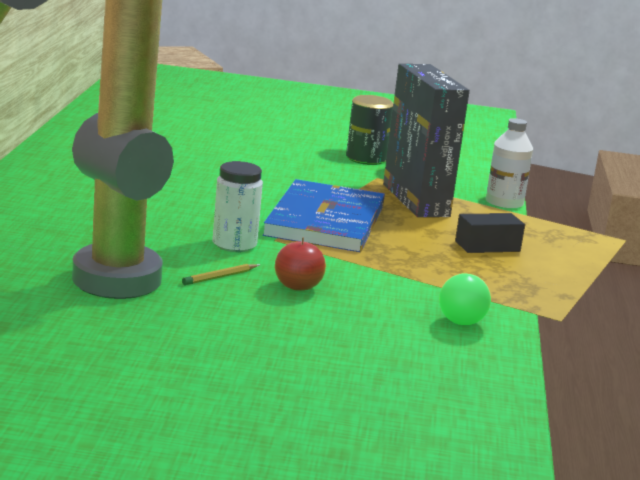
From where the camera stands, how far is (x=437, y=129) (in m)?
1.930

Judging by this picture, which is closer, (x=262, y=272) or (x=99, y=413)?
(x=99, y=413)

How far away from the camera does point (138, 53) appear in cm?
149.5

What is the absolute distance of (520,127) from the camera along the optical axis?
2.039m

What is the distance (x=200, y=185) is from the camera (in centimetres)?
201.9

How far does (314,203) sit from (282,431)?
663 millimetres

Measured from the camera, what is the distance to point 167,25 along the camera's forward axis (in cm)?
559.4

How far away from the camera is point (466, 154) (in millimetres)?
2333

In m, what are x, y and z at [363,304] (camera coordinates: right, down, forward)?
(0.058, 0.085, 1.647)

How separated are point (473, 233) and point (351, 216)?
0.614 ft

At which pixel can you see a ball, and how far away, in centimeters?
[465, 299], 158.0 centimeters

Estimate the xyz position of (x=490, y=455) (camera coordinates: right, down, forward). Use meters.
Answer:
(0.180, 0.228, 1.318)

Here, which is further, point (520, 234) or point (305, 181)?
point (305, 181)

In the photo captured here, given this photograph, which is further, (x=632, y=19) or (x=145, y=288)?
(x=632, y=19)

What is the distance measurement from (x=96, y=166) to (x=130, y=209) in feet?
0.228

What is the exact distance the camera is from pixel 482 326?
63.81 inches

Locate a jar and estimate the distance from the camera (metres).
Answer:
(237, 206), 1.738 metres

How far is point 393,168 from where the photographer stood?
2.069 meters

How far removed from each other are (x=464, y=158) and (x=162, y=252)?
76.6 cm
